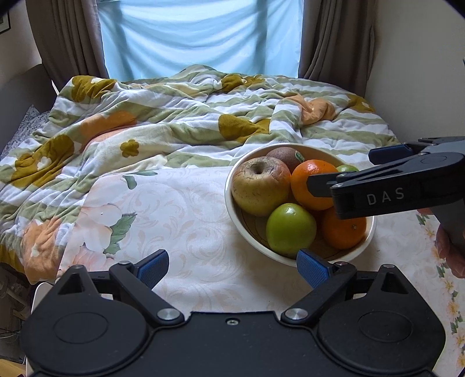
toward the blue sheer, the camera-relative depth direction for the brownish apple at x=260, y=188: farther
The vertical direction in the picture that takes the blue sheer to the brownish apple at x=260, y=188 is down.
The pale floral cloth at x=174, y=220 lies, in relation to the green apple at x=291, y=228, on the left side of it in the image.
direction to move the pale floral cloth at x=174, y=220 to reach the brownish apple at x=260, y=188, left or right: right
Pushing the blue sheer to the pale floral cloth at x=174, y=220 moves it, in depth from the camera, closer
compared to the blue sheer, the green apple at x=291, y=228 is more to the right in this shot.
The vertical direction in the picture that takes the blue sheer to the green apple at x=291, y=228 is down.
